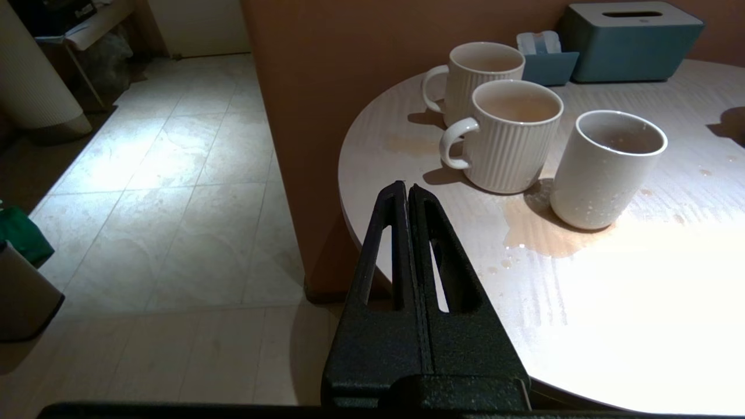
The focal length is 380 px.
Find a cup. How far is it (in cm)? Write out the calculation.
Position in the image: (606, 169)
Endpoints: (565, 222), (633, 115)
Span in the image = √((633 − 565)² + (222 − 115)²) = 127 px
Real span ≈ 12.1 cm
Depth = focal length × real span / span in the image = 380 × 12.1 / 127 = 36.2 cm
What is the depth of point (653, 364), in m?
0.29
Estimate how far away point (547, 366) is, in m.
0.29
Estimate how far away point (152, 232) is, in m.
1.43
